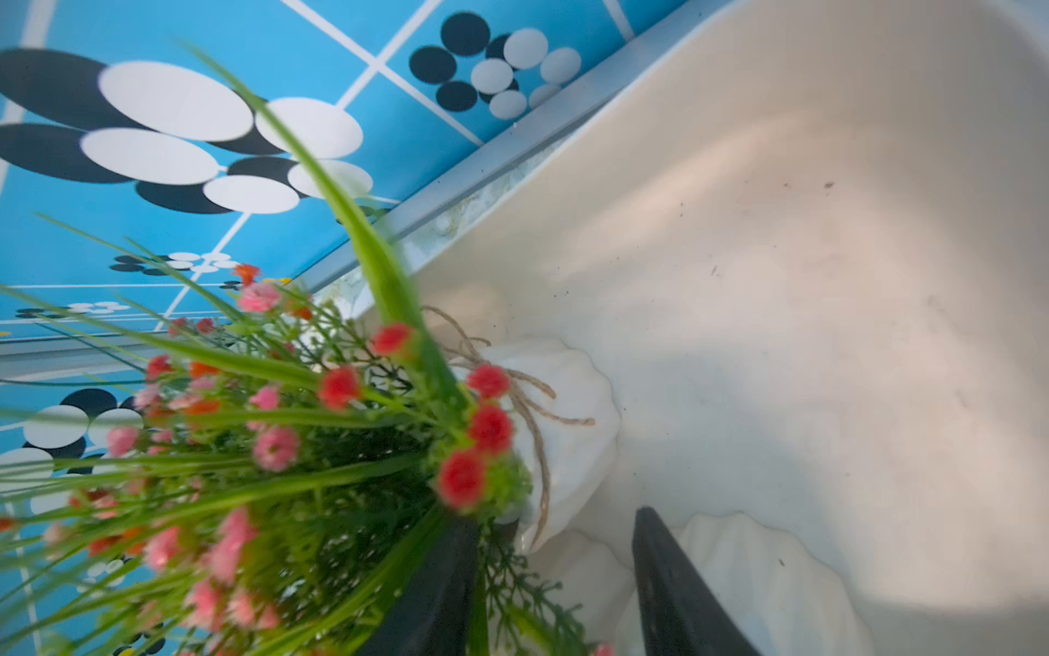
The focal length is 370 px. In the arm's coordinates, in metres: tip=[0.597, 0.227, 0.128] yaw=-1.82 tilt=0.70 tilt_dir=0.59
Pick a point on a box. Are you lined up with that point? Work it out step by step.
Box: pixel (794, 285)
Going straight down, the gripper lands at: (658, 427)
Offset right in the picture ≈ 0.056 m
Offset up in the picture ≈ 0.065 m
Picture right, in the arm's axes = (cos(yaw), sin(yaw)) = (cos(-1.82), sin(-1.82)) = (-0.247, -0.969)
Picture up, in the arm's axes = (-sin(yaw), cos(yaw)) = (0.969, -0.247)
Move = offset right × picture right + offset up × picture up = 0.056 × (-0.247, -0.969) + 0.065 × (0.969, -0.247) = (0.049, -0.070) m
Goal = tip + move = (0.597, 0.227) + (0.049, -0.070) = (0.646, 0.157) m
Length of the move = √(0.049² + (-0.070)²) = 0.085 m
Lined up (within 0.02 m)? 0.085 ≥ 0.02, so no
